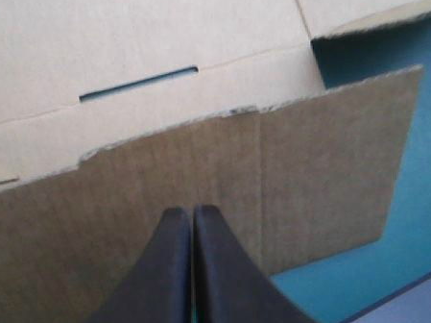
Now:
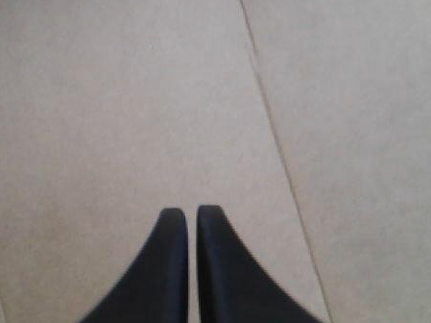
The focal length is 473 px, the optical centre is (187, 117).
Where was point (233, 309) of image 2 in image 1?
on the gripper
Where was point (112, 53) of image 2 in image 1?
out of view
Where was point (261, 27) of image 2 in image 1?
out of view
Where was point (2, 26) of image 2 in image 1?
out of view
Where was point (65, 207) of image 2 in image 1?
out of view
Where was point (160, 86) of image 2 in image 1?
out of view
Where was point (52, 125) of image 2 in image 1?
out of view
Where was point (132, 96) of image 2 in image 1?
out of view
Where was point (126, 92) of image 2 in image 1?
out of view
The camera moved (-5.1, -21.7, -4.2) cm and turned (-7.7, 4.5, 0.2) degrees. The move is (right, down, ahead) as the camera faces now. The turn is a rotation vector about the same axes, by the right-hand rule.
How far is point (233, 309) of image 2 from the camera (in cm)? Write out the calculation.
In image 1: it moves with the camera, so can't triangulate
Depth by eye ≈ 7.3 cm
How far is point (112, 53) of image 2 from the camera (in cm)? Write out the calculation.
In image 1: out of view, so can't triangulate
Depth by eye ≈ 27.9 cm
